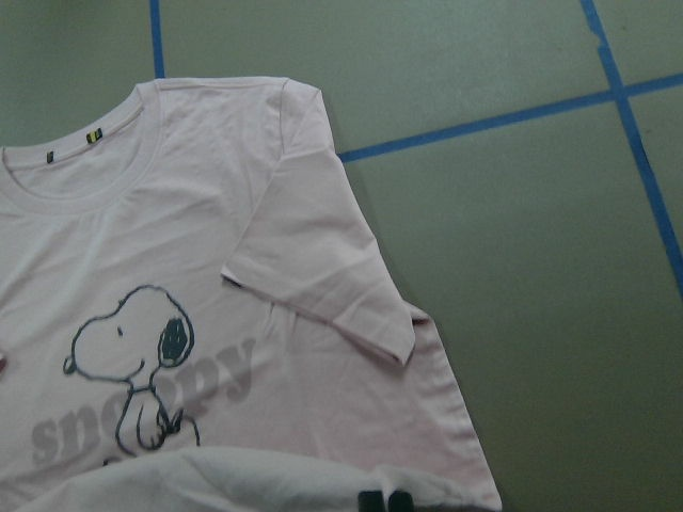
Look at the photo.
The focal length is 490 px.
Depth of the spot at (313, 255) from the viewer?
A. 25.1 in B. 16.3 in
B.
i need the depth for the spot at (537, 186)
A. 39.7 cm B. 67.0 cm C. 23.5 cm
A.
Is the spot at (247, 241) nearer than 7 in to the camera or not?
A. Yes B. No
B.
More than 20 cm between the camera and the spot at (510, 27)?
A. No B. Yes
B.
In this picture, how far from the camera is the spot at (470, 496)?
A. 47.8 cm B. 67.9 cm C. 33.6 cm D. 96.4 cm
C.
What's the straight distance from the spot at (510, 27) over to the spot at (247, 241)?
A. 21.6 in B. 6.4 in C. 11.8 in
C.
